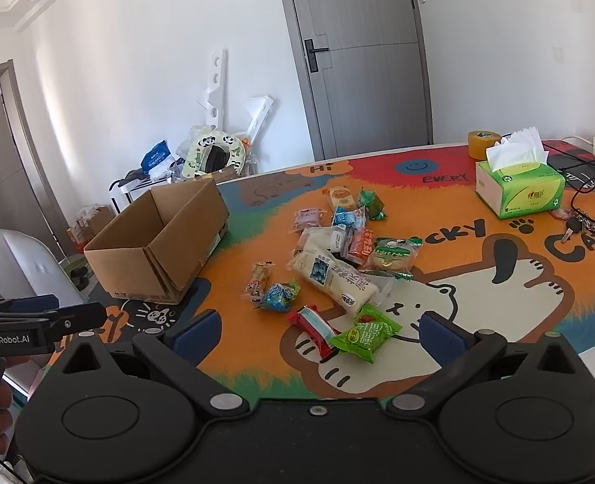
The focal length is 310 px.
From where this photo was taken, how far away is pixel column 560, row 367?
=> 58 millimetres
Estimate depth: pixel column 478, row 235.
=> 376 millimetres
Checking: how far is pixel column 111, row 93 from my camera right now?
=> 1863 millimetres
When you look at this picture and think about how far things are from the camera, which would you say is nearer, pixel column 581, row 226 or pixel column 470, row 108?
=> Pixel column 581, row 226
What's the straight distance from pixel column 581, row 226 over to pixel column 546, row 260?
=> 118 millimetres
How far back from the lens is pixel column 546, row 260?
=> 299 millimetres
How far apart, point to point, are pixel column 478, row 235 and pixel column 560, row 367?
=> 366 millimetres
